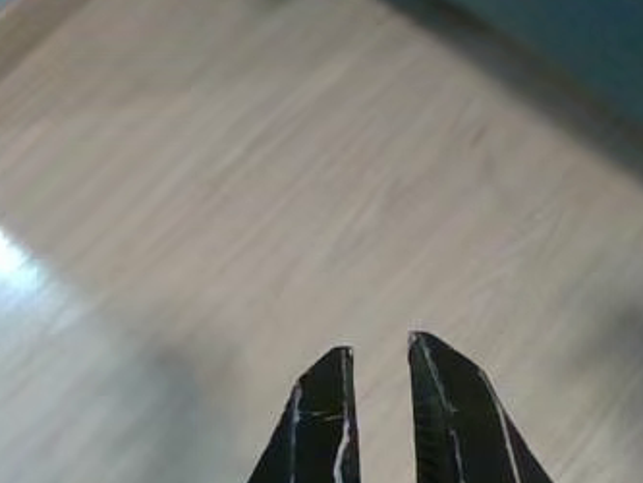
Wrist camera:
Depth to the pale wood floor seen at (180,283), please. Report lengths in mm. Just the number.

761

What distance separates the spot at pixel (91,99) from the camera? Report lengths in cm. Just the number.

86.1

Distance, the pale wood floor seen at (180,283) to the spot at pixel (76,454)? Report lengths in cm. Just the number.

18.1

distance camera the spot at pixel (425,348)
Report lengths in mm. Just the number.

102

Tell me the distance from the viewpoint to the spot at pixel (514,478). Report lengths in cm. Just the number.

8.0

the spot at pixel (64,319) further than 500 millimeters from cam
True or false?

True.

